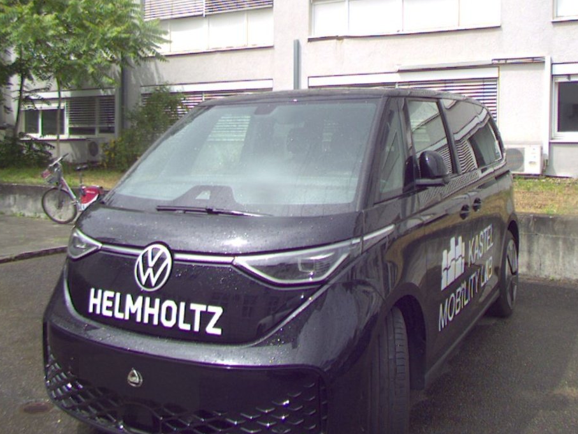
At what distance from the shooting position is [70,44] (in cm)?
1269

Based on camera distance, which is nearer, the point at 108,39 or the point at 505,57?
the point at 505,57

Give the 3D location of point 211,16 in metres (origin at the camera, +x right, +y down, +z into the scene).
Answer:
(-2.01, -4.98, 15.85)

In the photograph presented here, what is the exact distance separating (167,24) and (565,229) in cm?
1255

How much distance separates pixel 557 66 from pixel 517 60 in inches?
28.4

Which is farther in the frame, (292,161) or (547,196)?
(547,196)

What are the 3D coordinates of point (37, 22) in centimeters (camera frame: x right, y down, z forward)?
(-485, -361, 1177)

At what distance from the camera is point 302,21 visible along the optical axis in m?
14.4

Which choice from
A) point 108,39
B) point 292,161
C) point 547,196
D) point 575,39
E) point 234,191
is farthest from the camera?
point 108,39

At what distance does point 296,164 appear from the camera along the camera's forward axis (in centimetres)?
502

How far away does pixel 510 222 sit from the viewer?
611cm

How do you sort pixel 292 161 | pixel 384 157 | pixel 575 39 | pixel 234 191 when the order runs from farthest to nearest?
pixel 575 39 → pixel 292 161 → pixel 234 191 → pixel 384 157

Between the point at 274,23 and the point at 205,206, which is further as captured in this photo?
the point at 274,23

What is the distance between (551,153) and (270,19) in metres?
7.07

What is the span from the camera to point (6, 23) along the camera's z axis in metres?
11.7

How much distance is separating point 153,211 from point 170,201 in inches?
4.0

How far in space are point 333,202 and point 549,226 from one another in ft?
16.1

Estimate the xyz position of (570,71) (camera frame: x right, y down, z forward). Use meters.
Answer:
(5.30, -2.64, 11.88)

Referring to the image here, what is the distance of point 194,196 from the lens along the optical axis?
3.27m

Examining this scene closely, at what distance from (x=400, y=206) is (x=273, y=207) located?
0.64 metres

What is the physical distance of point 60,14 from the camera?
42.2 feet

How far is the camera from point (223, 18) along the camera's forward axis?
618 inches

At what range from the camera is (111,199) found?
144 inches
